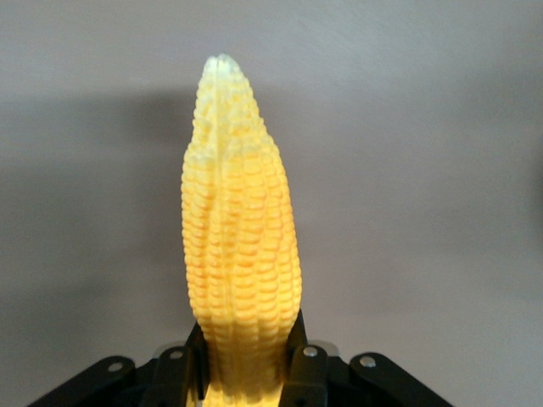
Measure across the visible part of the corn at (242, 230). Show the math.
Physical size: about 4.2 cm
Edges: (183, 238), (293, 225)
Size in pixels = sqrt((293 - 183)^2 + (238 - 225)^2) = 111 px
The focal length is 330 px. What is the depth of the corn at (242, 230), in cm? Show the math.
Distance from the camera = focal length * physical size / size in pixels = 330 * 4.2 / 111 = 12.5 cm
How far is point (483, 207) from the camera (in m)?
0.243
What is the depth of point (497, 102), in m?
0.216
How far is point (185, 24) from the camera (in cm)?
19.2
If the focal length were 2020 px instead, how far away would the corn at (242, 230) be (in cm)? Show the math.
Distance from the camera = focal length * physical size / size in pixels = 2020 * 4.2 / 111 = 76.4 cm
